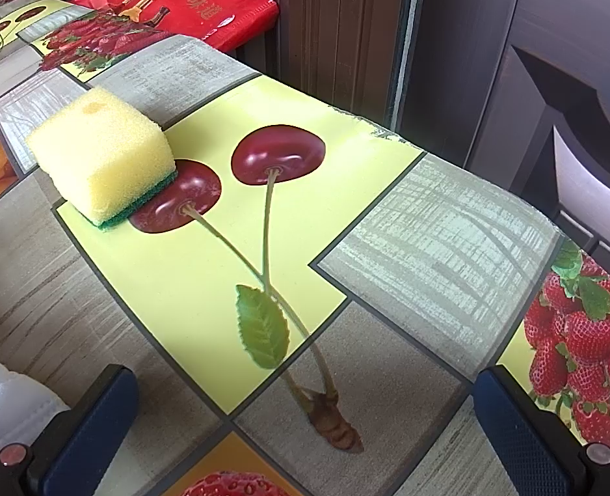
[INFO] the point at x=607, y=361 range from camera: 108 millimeters
[INFO] the point at x=386, y=452 distance from the point at x=607, y=361: 86 millimeters
[INFO] lens-to-point at x=583, y=92 distance: 290 millimeters
